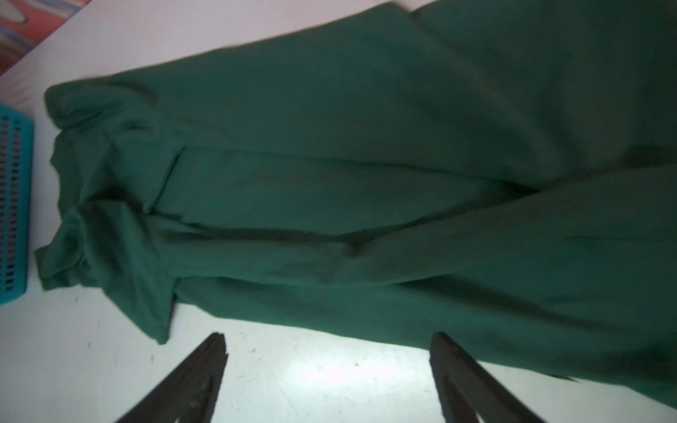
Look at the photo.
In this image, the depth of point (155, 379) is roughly 28 centimeters.
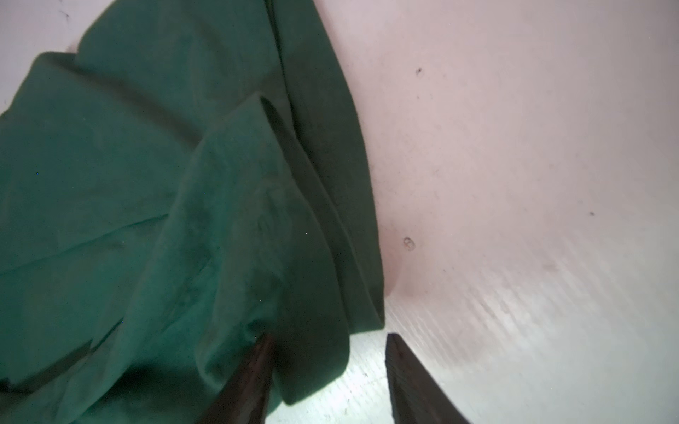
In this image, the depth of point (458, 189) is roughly 10 centimeters.
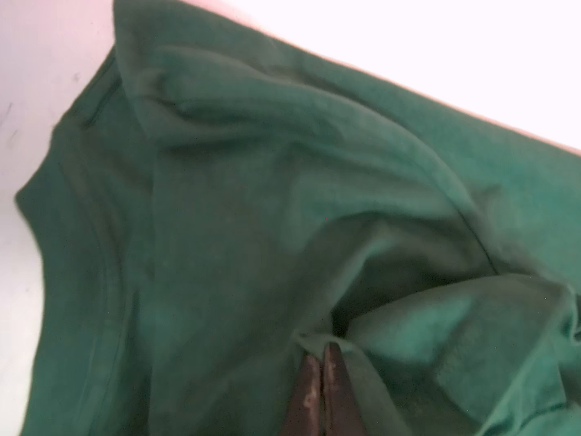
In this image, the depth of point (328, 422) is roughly 7 centimeters.
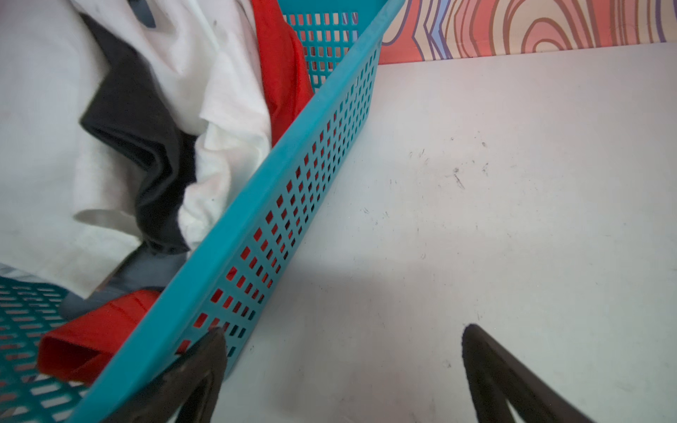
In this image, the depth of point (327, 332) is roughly 16 centimeters.
